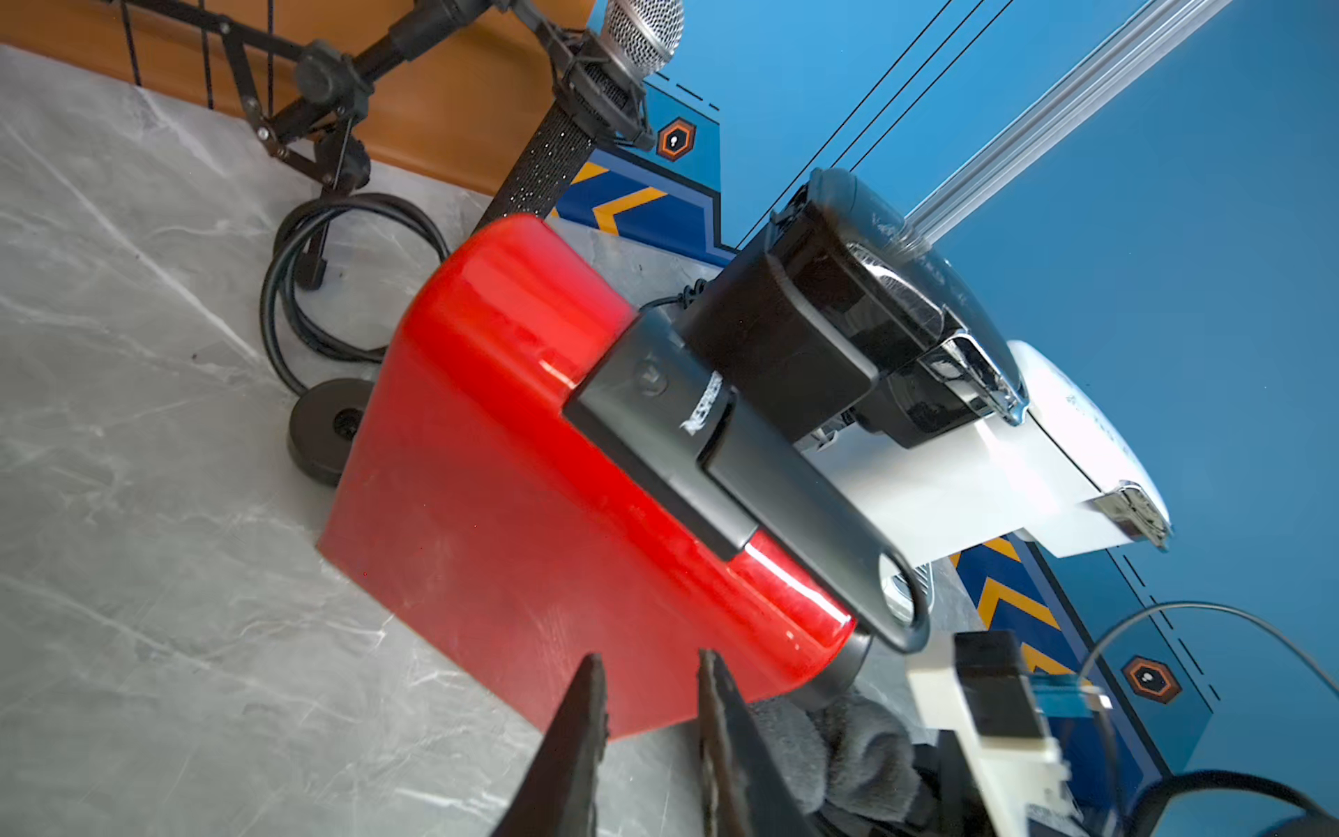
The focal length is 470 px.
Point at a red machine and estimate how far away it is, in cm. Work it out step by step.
Location: (574, 507)
Edge pixels: (389, 351), (799, 686)
Size in the image = sqrt((799 - 389)^2 + (686 - 351)^2) = 529 px
True size: about 17.4 cm
Distance from the camera = focal length * true size / size in the image = 470 * 17.4 / 529 = 15.5 cm
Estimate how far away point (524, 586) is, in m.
0.195
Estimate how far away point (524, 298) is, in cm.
15.3
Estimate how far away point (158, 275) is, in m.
0.267
